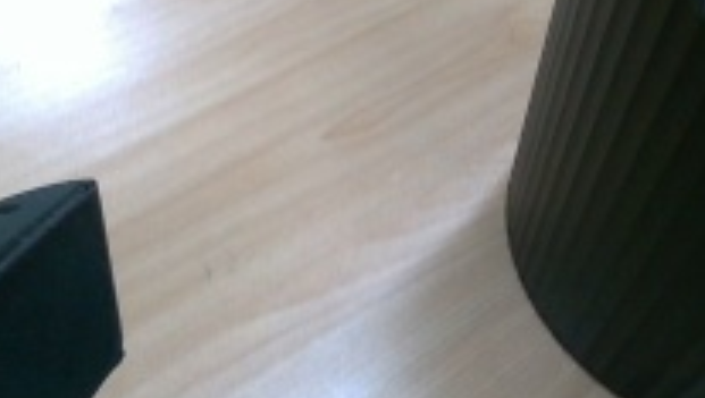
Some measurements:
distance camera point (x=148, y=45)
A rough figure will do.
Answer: 0.38 metres
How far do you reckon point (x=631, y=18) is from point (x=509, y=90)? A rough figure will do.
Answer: 0.19 metres
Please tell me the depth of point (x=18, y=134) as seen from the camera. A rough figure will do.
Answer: 0.34 metres
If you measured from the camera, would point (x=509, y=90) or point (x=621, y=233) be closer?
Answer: Point (x=621, y=233)
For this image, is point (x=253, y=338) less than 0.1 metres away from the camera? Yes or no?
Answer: No
